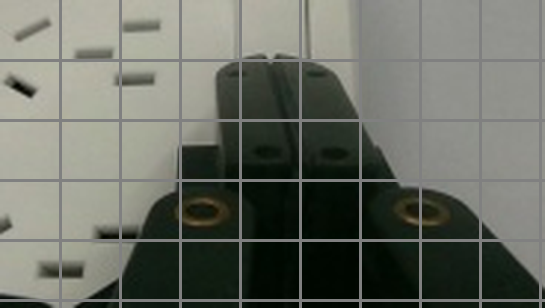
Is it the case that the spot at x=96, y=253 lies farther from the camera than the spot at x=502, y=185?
Nope.

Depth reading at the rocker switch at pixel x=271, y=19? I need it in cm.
The rocker switch at pixel x=271, y=19 has a depth from the camera of 13.0cm.

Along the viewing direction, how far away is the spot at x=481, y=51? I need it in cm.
The photo places the spot at x=481, y=51 at a depth of 15.1cm.

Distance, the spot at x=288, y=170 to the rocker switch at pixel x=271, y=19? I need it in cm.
The straight-line distance between the spot at x=288, y=170 and the rocker switch at pixel x=271, y=19 is 5.5cm.

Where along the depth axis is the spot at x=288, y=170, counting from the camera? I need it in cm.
Relative to the camera, the spot at x=288, y=170 sits at a depth of 8.4cm.

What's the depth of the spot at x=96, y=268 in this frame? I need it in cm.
The depth of the spot at x=96, y=268 is 11.1cm.

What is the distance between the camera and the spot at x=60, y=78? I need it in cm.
Measured from the camera, the spot at x=60, y=78 is 12.8cm away.

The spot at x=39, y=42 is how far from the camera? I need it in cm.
From the lens, the spot at x=39, y=42 is about 13.3cm away.

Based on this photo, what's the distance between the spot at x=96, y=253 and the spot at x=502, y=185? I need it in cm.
From the spot at x=96, y=253 to the spot at x=502, y=185 it is 8.2cm.

